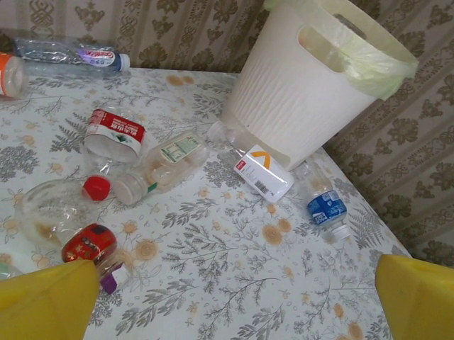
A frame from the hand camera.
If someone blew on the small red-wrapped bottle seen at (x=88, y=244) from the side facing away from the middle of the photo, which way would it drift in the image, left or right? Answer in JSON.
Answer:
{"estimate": "right"}
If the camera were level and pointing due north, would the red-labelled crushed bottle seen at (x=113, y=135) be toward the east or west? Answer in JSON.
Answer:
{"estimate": "west"}
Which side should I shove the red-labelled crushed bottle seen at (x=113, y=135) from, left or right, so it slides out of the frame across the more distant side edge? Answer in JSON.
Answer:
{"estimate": "left"}
